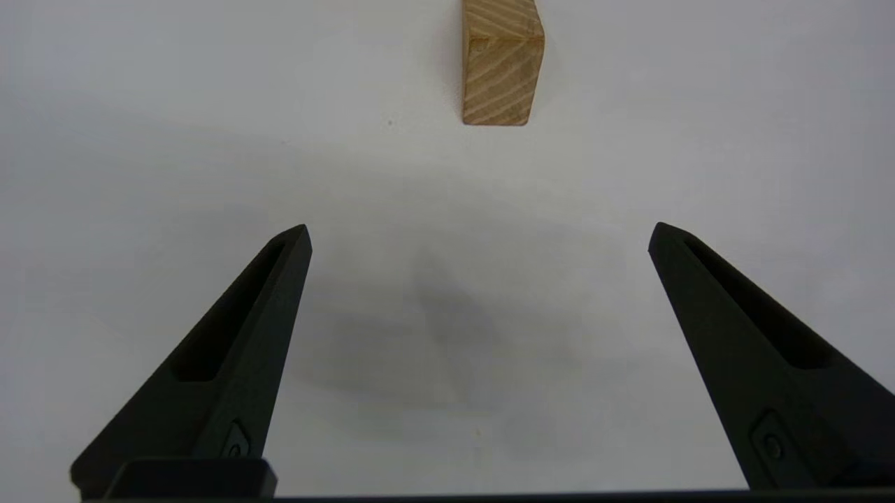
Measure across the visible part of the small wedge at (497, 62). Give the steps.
Actual size ≈ 2.6 cm
Edge pixels: (462, 62), (541, 63)
Size in pixels = √((541 - 462)² + (63 - 62)²) = 79 px
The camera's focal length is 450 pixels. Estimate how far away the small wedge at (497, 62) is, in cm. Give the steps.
Depth = focal length × actual size / size in pixels = 450 × 2.6 / 79 = 14.8 cm
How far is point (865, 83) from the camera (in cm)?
17.7
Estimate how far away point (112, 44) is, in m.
0.156
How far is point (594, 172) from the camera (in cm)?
17.5
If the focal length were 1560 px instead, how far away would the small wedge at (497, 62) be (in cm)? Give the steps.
Depth = focal length × actual size / size in pixels = 1560 × 2.6 / 79 = 51.3 cm
